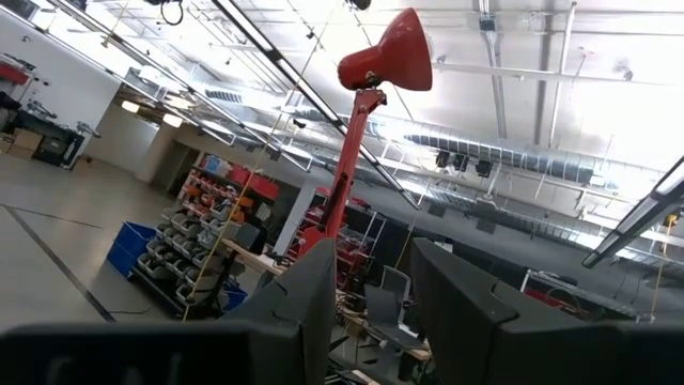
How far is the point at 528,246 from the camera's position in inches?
190.15

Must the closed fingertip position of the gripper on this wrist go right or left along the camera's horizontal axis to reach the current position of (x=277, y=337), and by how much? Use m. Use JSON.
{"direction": "left", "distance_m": 0.020}

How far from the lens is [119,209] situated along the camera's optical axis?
515.2 centimetres

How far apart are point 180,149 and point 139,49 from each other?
158.1cm

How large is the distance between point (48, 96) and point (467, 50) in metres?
5.98

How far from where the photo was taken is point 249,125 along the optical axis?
5.46 meters

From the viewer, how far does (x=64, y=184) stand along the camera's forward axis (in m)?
5.31

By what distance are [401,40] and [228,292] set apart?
329.6cm

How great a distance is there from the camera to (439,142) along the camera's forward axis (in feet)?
14.64

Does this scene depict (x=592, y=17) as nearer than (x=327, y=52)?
Yes

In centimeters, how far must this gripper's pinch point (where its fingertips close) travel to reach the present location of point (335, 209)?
36.4

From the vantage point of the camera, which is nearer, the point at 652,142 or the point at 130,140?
the point at 652,142

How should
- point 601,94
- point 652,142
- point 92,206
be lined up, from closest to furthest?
point 601,94 → point 652,142 → point 92,206

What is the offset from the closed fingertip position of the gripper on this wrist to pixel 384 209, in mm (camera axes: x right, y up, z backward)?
(610, -188, -5350)

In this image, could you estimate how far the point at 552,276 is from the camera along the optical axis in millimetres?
4615

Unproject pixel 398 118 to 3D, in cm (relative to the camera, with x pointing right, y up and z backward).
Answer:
(70.0, 101.9, -454.4)

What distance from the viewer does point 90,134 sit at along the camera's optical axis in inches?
211.99

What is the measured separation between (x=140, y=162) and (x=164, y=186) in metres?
0.56

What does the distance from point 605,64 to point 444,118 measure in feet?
5.95

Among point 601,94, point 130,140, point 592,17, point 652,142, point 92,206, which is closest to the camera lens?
point 592,17

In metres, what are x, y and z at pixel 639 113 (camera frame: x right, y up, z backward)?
(2.486, 0.691, -2.886)

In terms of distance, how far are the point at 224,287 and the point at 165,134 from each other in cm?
363.0

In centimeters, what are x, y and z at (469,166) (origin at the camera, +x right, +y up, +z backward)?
(176.7, 41.8, -488.8)

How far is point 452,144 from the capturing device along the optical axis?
14.367 feet

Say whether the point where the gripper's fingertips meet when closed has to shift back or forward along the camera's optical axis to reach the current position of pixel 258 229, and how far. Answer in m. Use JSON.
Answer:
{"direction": "forward", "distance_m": 2.802}

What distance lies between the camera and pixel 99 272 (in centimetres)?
320.8

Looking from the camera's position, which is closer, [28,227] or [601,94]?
[601,94]
